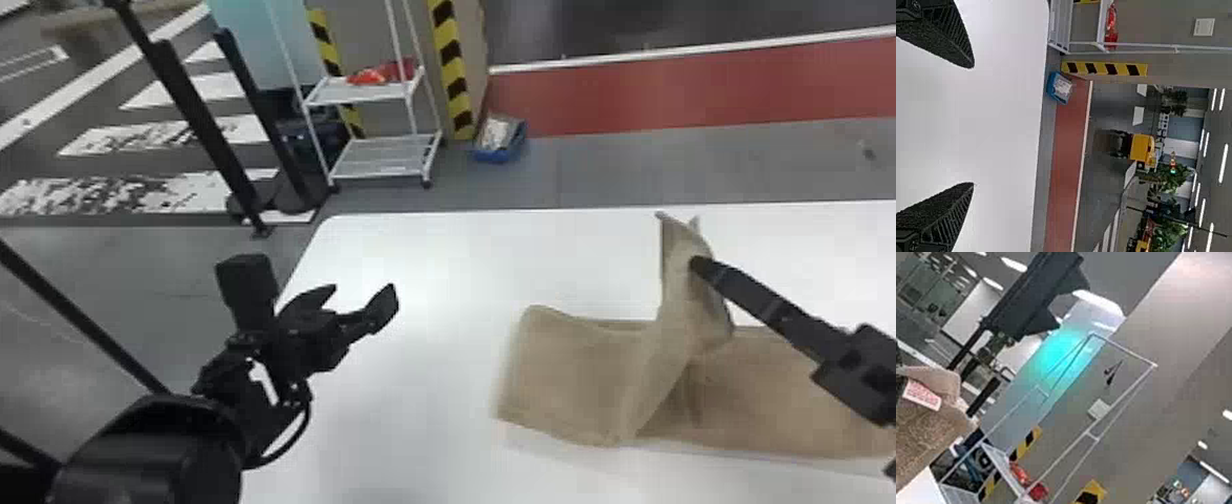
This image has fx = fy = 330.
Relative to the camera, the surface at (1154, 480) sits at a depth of 2.56 m.
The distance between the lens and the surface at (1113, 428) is 2.24 m.
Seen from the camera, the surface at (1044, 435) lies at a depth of 2.47 m.
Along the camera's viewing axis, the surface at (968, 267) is 10.10 m out.
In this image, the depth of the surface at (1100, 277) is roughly 4.87 m.
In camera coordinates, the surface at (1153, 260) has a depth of 3.52 m.
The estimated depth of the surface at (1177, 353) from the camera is 2.24 m.
